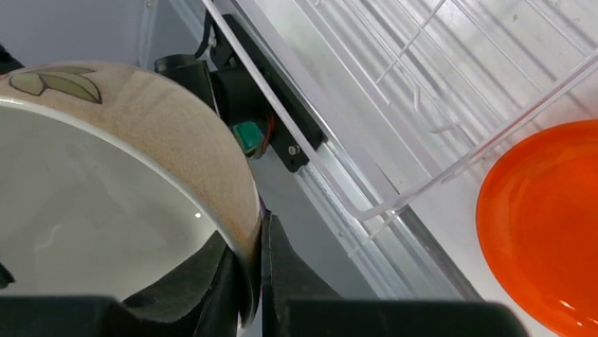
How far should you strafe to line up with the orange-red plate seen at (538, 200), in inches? right: 7.3 inches
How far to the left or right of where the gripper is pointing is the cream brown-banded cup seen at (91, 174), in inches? left: 2.4 inches
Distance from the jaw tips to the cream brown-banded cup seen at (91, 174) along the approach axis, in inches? 0.7 inches
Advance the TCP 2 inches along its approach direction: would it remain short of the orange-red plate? yes
